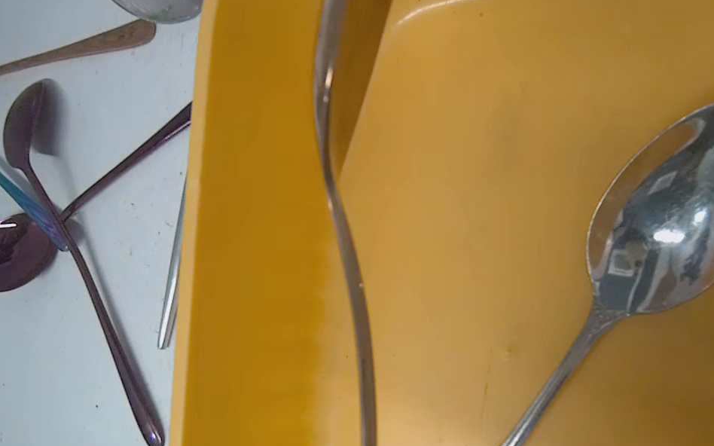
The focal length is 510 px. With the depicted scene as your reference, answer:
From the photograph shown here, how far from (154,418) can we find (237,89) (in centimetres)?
16.4

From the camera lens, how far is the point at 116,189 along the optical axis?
25.8 centimetres

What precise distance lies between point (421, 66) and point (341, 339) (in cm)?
9.3

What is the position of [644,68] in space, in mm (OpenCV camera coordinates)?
(80, -39, 154)

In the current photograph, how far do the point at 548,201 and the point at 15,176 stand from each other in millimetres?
296

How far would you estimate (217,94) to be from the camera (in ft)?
0.451

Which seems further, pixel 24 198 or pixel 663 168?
pixel 24 198

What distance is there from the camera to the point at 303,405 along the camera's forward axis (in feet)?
0.585

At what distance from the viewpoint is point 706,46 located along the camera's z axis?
14.8 centimetres

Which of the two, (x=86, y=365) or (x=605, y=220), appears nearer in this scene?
(x=605, y=220)

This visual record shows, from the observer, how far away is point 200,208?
134mm

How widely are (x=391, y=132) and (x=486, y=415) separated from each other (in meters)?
0.096

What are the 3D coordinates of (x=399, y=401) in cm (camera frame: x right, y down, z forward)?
(1.5, 5.9, 17.1)

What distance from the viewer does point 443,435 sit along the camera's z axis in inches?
6.41

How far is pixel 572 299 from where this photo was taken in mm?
153

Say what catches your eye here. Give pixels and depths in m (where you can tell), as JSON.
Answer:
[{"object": "box", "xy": [555, 36], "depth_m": 0.165}, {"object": "slim silver spoon", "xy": [364, 388]}, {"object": "ornate silver spoon", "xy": [672, 217], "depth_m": 0.126}]

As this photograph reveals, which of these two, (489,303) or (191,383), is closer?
(191,383)

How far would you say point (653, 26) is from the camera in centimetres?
15.4
